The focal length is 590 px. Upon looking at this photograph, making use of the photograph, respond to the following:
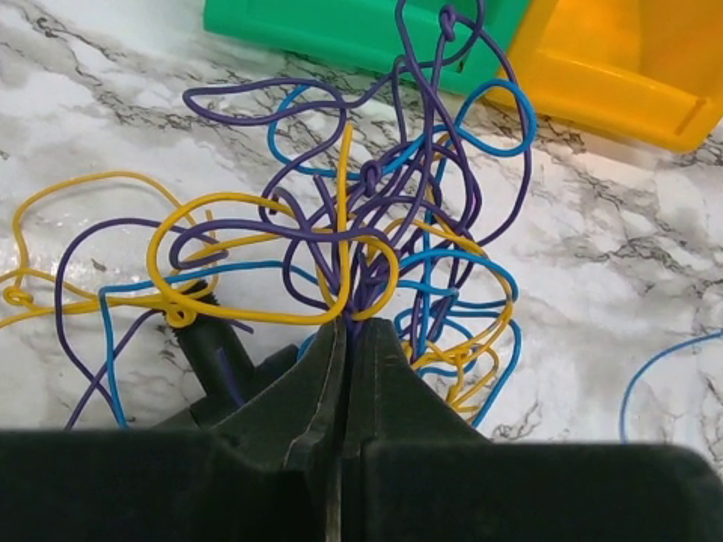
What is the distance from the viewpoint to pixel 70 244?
0.734ft

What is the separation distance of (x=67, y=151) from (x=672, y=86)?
28.4 centimetres

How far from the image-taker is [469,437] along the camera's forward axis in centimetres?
7.8

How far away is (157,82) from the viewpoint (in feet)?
0.79

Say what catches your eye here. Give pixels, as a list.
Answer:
- cables (383, 216)

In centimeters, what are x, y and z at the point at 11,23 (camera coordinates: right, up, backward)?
(-13.4, 9.5, -22.8)

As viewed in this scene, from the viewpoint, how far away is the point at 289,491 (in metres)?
0.05

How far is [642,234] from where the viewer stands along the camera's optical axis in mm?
307

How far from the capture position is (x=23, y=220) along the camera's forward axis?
8.67 inches

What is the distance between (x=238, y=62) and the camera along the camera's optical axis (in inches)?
9.98

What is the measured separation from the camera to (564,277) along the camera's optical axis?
28.8 cm

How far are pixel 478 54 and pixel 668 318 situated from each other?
174 mm

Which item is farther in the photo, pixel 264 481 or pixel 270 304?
pixel 270 304

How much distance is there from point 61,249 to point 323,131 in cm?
11.5

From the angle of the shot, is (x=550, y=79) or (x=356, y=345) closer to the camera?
(x=356, y=345)

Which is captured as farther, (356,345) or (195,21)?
(195,21)

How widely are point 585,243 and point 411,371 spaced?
21.9cm

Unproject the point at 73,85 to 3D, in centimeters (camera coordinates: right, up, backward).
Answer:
(-11.2, 7.3, -23.2)
